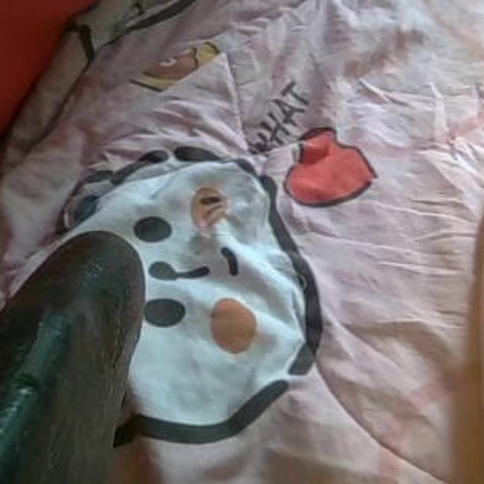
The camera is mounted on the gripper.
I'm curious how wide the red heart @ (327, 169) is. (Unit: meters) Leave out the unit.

0.046

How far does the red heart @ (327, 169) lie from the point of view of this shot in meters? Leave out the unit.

0.414

